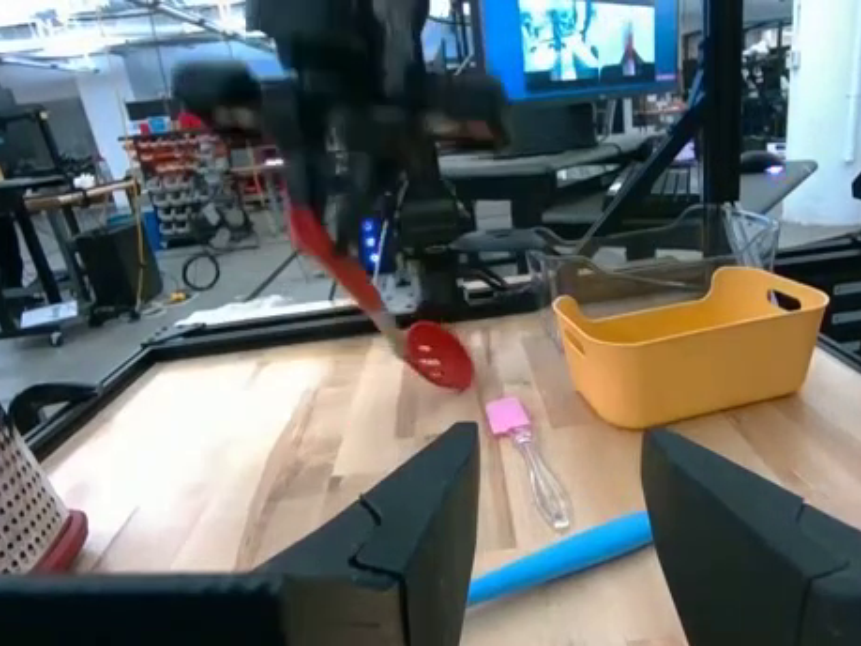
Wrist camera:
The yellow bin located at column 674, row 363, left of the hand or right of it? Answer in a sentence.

Aligning the TCP with the yellow bin located at column 674, row 363 requires a shift to the right.

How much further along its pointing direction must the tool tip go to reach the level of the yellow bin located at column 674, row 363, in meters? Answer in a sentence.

The yellow bin located at column 674, row 363 lies ahead of the gripper tips, along the gripper axis, by 0.334 meters.

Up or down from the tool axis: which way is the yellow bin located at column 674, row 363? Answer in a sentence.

For pointing at the yellow bin located at column 674, row 363, the required vertical shift in the gripper's frame is down.

